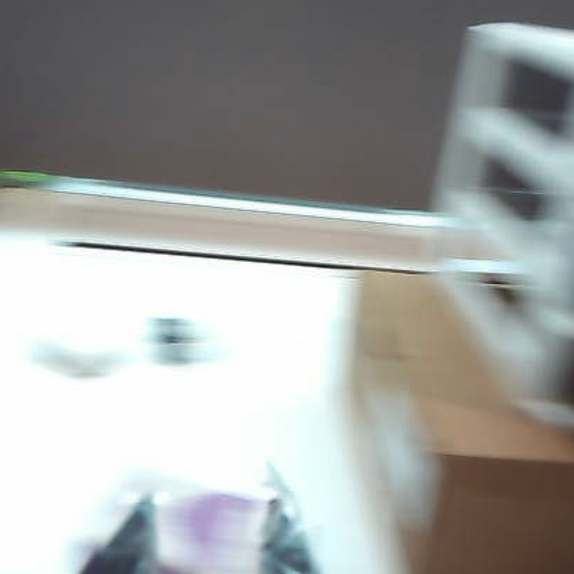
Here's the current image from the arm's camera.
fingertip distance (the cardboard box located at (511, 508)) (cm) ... 23
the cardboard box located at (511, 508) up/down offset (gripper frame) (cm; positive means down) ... 15
